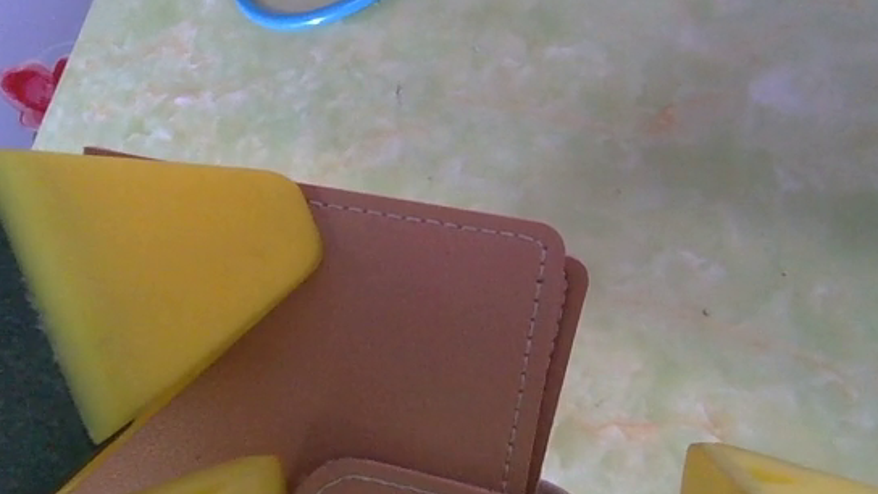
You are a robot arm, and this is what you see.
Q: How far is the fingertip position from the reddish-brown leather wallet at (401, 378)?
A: 19 mm
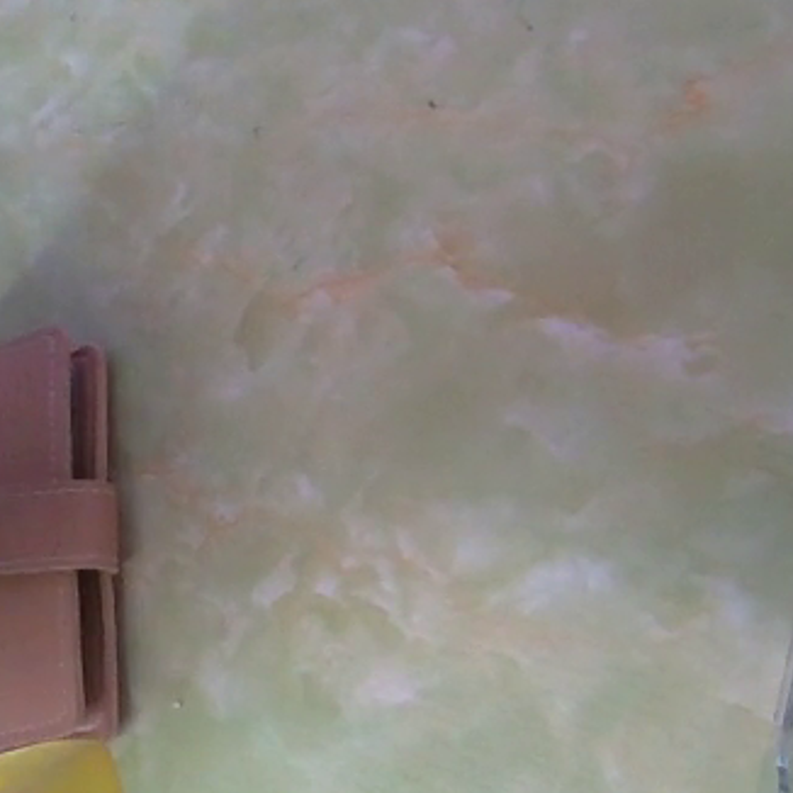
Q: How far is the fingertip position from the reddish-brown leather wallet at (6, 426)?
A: 205 mm
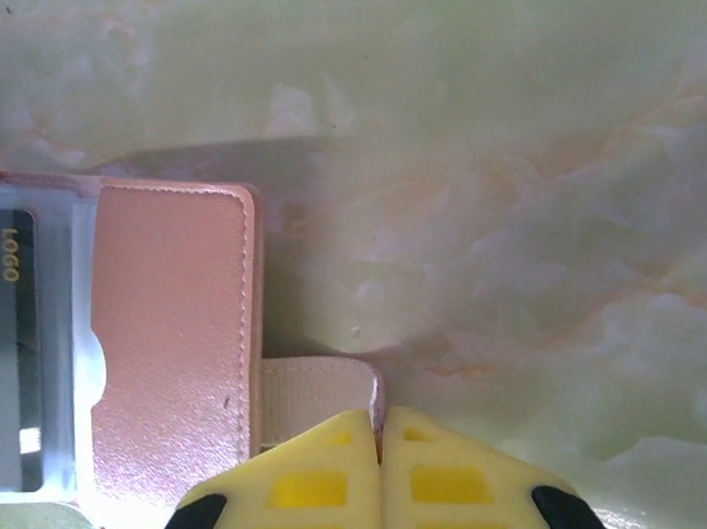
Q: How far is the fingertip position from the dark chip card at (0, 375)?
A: 111 mm
